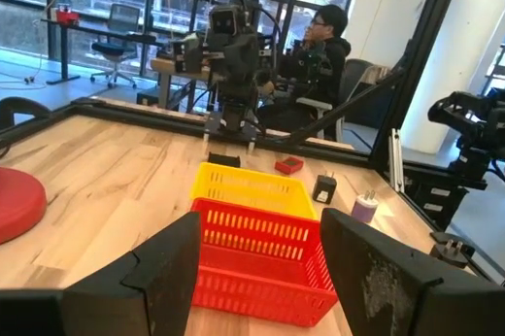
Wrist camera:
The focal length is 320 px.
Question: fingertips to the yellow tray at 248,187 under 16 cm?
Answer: no

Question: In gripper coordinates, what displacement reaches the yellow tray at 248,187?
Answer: 0.6 cm right, then 13.4 cm down, then 33.1 cm forward

